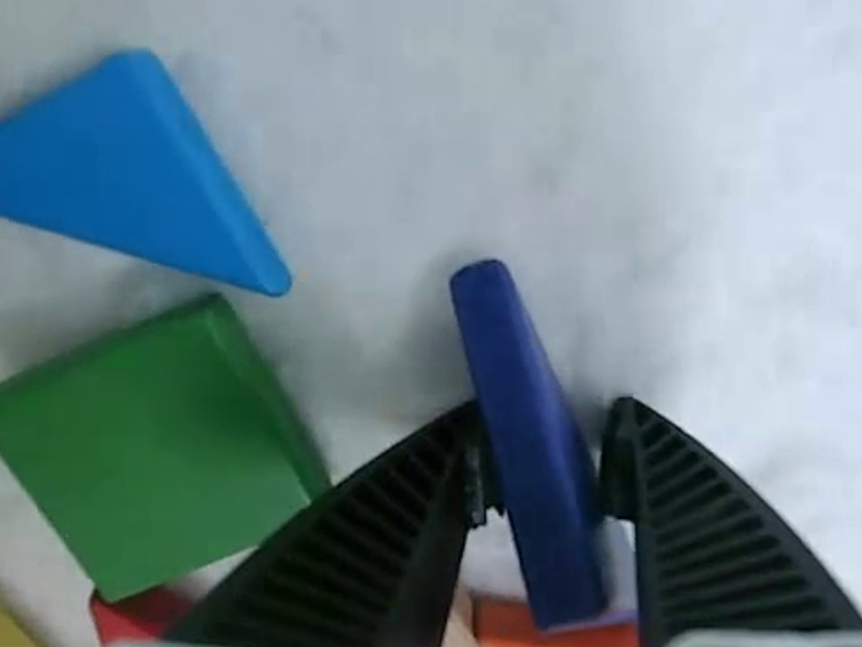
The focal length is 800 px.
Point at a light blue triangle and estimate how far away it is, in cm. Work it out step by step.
Position in the image: (121, 174)
Endpoints: (111, 249), (164, 67)
Size in the image = sqrt((164 - 111)^2 + (249 - 67)^2) = 190 px
Physical size: about 2.3 cm
Depth = focal length * physical size / size in the image = 800 * 2.3 / 190 = 9.7 cm
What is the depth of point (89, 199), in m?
0.098
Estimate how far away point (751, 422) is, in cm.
12.4
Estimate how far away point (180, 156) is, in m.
0.098
